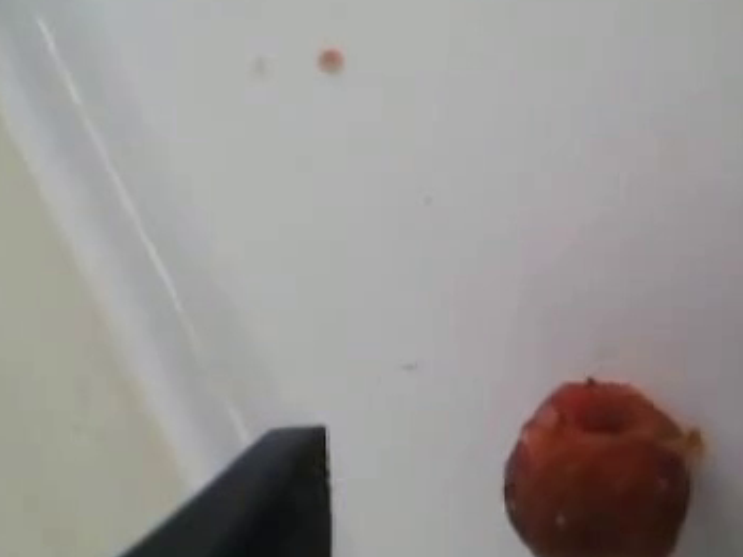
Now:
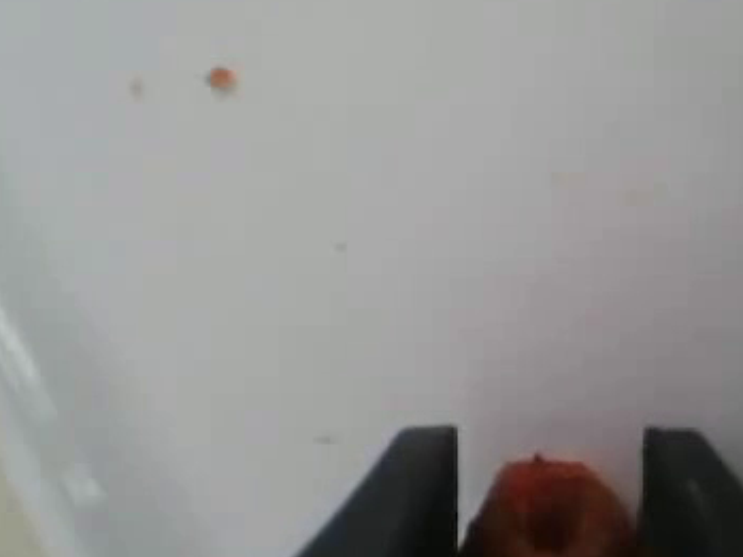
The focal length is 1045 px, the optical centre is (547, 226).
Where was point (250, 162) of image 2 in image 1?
[354, 130]
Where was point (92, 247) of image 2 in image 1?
[218, 203]
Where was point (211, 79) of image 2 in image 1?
[322, 60]
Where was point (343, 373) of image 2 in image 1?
[430, 308]
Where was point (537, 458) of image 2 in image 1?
[590, 380]
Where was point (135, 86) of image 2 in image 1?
[258, 66]
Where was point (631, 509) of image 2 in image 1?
[673, 422]
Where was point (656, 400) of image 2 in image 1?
[689, 335]
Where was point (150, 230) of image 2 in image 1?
[268, 188]
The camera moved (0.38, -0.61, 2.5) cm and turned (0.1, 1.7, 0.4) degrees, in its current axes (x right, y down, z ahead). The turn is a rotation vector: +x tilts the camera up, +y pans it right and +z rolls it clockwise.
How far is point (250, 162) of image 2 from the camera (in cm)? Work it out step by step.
Match in image 1: (354, 130)
Lens distortion: small
Corrected for the turn = (354, 130) rotated by (-0.1, -1.7, -0.4) degrees = (321, 133)
Disparity in x = 321 - 250 = 71 px
Pixels from centre = 321 - 547 = -226 px
Depth = (focal length * move right - pixels from centre * move ahead) / disparity = (1045 * 0.38 - (-226) * 2.5) / 71 = (397.1 - (-565)) / 71 = 962.1 / 71 = 13.6 cm
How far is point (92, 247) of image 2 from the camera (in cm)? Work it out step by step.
Match in image 1: (218, 203)
Lens distortion: small
Corrected for the turn = (218, 203) rotated by (-0.1, -1.7, -0.4) degrees = (183, 207)
Disparity in x = 183 - 92 = 91 px
Pixels from centre = 183 - 547 = -364 px
Depth = (focal length * move right - pixels from centre * move ahead) / disparity = (1045 * 0.38 - (-364) * 2.5) / 91 = (397.1 - (-910)) / 91 = 1307.1 / 91 = 14.4 cm
